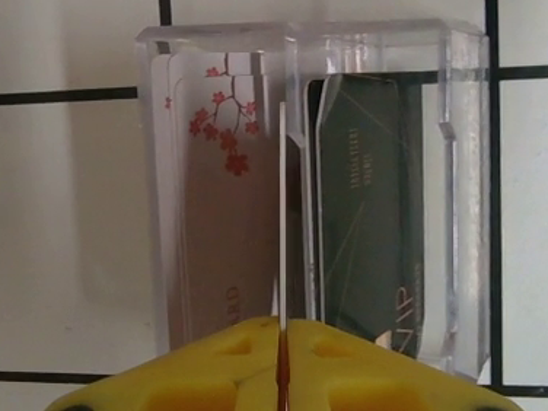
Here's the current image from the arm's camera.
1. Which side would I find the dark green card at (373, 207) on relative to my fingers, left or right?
right
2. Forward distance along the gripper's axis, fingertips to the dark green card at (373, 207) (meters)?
approx. 0.055 meters
